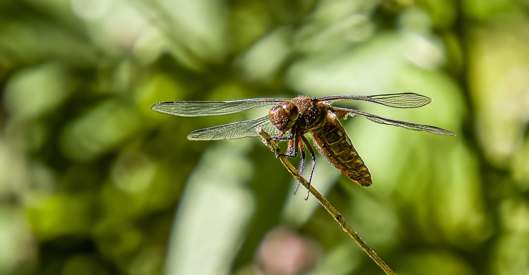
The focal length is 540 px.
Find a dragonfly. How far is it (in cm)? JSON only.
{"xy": [301, 124], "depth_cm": 12.3}
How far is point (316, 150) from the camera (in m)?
0.126
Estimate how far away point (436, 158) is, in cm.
15.9
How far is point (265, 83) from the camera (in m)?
0.175
